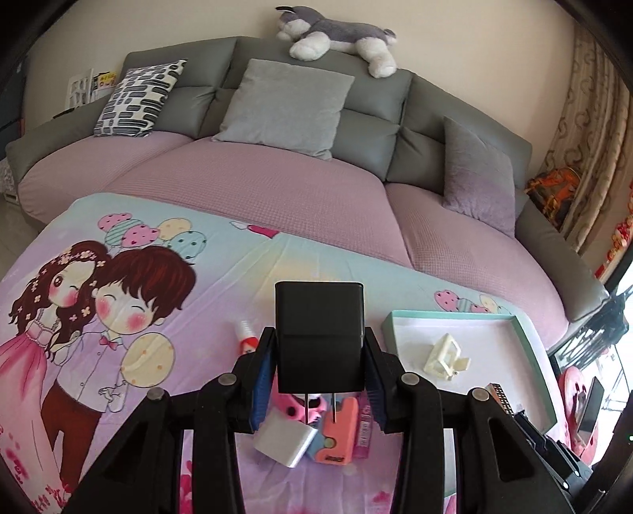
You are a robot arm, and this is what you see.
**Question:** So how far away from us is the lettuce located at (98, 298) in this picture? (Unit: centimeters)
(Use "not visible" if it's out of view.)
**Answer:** not visible

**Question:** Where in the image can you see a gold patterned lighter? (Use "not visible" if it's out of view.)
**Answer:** not visible

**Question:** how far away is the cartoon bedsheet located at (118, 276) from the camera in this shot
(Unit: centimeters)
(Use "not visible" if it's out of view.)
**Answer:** 24

